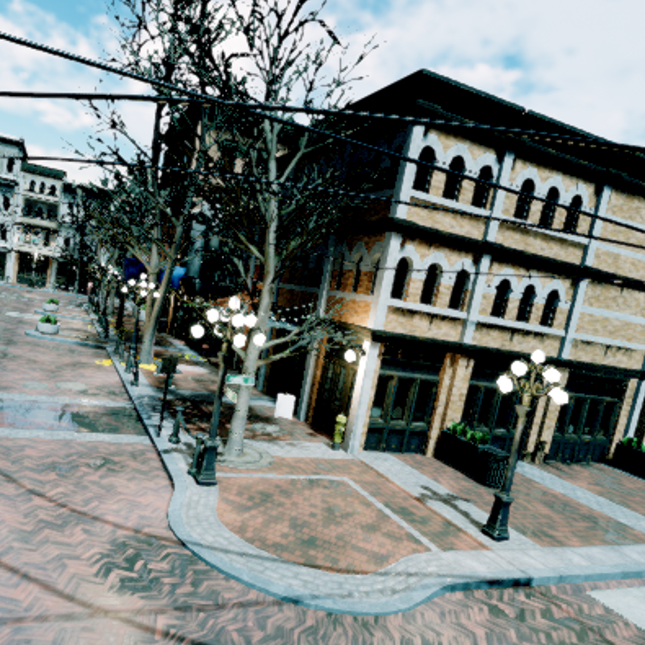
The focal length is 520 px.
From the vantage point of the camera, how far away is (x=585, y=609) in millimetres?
8618

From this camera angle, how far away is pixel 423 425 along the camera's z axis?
15.5 metres

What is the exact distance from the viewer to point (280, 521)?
360 inches

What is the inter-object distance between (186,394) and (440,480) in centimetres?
849

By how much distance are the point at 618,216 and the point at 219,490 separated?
14.9 meters

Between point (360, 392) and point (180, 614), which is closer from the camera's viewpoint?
point (180, 614)

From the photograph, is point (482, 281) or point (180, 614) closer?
point (180, 614)

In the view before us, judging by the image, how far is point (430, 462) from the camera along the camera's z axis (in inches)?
586

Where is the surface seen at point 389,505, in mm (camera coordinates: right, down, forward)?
(1353, 3848, 10961)

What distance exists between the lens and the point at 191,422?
46.0ft

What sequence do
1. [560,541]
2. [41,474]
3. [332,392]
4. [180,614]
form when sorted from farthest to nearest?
[332,392], [560,541], [41,474], [180,614]

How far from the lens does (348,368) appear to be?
597 inches

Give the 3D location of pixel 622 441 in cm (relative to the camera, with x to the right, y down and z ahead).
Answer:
(994, 409, 1884)

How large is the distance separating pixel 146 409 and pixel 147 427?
1755 mm

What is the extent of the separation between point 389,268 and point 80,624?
10.2 metres

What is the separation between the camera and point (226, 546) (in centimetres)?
788

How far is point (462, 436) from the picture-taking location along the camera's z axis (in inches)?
592

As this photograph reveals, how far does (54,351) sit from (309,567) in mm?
16891

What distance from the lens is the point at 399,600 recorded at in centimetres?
748

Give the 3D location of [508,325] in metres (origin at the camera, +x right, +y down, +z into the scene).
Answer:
(5.31, 0.16, 16.13)

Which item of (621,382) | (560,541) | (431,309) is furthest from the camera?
(621,382)

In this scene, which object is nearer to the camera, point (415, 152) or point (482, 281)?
point (415, 152)

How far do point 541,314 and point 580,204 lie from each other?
3.41m
